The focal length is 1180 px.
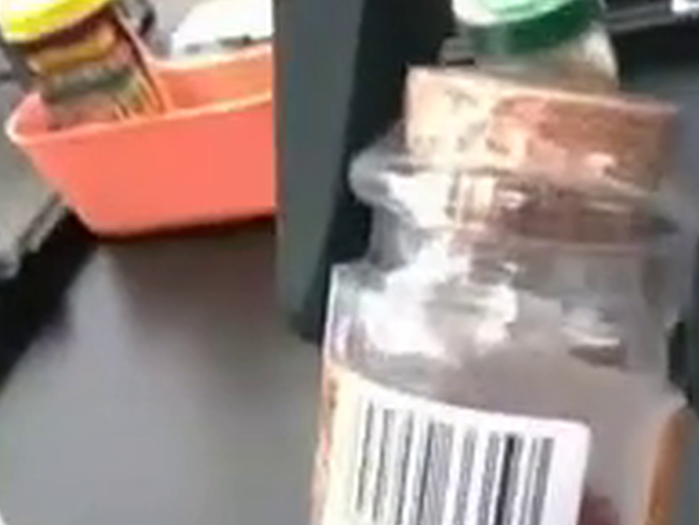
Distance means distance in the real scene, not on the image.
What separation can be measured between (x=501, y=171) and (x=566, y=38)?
0.253m

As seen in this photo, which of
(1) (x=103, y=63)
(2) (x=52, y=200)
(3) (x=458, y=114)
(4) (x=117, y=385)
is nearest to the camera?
(3) (x=458, y=114)

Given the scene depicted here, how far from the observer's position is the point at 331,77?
130mm

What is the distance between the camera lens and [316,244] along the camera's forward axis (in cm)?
13.0

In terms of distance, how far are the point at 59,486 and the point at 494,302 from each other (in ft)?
1.120

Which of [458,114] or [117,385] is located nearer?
[458,114]

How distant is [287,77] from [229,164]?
0.380m

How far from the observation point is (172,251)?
0.537 m

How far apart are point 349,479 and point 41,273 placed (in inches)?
17.40

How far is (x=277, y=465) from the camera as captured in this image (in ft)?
1.287

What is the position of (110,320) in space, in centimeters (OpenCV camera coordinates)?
(-9.8, 2.6, 50.9)

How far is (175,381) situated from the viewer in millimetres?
454

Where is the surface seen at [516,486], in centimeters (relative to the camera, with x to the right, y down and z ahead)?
(1.7, 2.2, 11.5)

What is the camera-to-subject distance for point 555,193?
113 mm

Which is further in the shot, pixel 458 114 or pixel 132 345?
pixel 132 345

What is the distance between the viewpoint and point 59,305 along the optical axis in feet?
1.750

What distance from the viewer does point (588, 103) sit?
0.376 feet

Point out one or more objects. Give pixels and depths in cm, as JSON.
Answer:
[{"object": "cork lid", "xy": [537, 132], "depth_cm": 11.4}]
